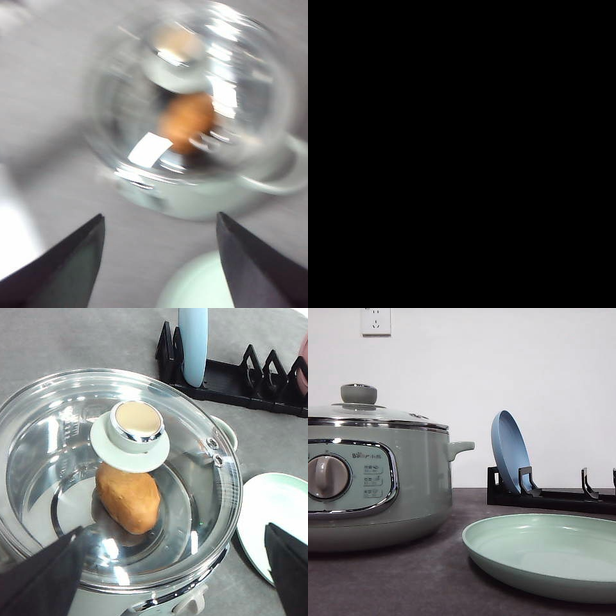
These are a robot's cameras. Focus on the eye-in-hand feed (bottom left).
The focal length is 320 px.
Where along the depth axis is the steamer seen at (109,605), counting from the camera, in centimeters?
Roughly 24.5 cm from the viewpoint.

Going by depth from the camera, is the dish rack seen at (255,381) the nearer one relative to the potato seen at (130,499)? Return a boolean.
False

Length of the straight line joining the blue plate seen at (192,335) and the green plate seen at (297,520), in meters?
Roughly 0.336 m.

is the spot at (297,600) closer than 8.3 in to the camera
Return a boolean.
True

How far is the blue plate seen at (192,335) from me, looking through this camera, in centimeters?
It's about 48.2 cm away.

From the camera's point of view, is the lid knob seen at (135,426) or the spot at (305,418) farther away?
It would be the spot at (305,418).

